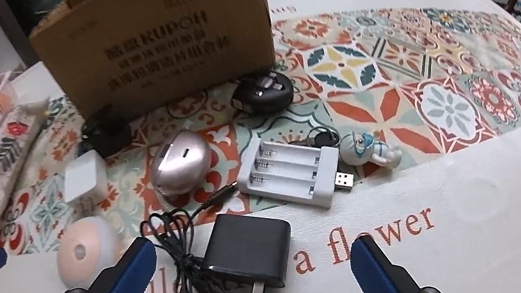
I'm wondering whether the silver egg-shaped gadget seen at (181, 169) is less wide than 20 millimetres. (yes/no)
no
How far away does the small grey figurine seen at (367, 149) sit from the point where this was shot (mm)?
187 millimetres
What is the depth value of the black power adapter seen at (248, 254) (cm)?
15.4 centimetres
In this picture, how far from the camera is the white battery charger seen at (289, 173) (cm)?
20.6 centimetres
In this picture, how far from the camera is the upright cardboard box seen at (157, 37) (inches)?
8.4 inches
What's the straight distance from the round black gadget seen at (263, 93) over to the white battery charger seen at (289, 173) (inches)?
3.1 inches
